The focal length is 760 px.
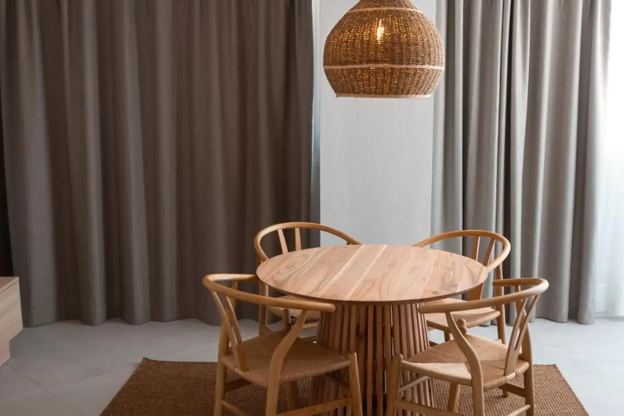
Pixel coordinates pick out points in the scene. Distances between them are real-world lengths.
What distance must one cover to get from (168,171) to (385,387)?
2.29 m

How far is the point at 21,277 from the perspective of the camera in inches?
195

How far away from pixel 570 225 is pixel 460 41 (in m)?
1.37

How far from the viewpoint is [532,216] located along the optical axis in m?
4.78

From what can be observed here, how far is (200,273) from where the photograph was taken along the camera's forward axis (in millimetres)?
4998

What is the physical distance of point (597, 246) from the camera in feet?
15.8

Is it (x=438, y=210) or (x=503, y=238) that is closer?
(x=503, y=238)

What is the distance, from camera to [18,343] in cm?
464

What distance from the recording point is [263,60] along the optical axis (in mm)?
4709

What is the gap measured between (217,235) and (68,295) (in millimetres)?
1088

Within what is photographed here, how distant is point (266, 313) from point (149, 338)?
3.32 ft

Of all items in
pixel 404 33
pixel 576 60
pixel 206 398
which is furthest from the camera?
pixel 576 60

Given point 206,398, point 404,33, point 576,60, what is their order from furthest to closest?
point 576,60
point 206,398
point 404,33

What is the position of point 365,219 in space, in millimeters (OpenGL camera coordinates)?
(324, -71, -4524)

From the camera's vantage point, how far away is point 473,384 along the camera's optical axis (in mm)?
2748

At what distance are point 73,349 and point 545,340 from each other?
2810 mm

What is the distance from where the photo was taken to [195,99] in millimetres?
4814

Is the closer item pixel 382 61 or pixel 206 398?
pixel 382 61

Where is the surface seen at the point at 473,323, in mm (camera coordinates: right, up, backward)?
(730, -525, -3374)

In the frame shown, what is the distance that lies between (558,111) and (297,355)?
261 cm

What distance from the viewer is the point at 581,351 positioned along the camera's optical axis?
4.33m

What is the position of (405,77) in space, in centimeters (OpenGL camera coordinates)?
(35, 48, -279)

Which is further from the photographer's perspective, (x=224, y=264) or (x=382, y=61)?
(x=224, y=264)
